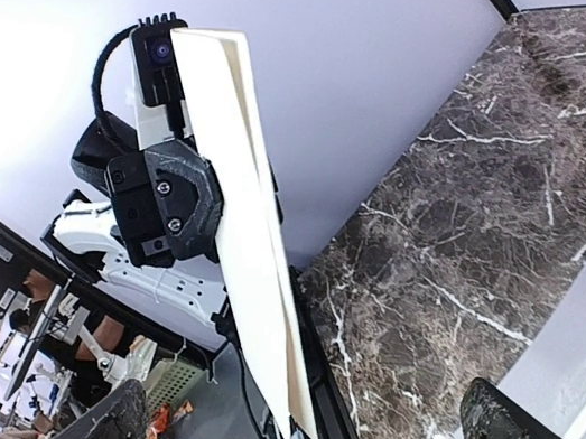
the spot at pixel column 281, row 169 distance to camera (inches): 27
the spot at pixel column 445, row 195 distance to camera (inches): 20
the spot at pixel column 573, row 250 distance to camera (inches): 12
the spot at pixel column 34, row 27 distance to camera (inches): 20
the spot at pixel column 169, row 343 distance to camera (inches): 31
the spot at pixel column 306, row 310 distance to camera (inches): 25
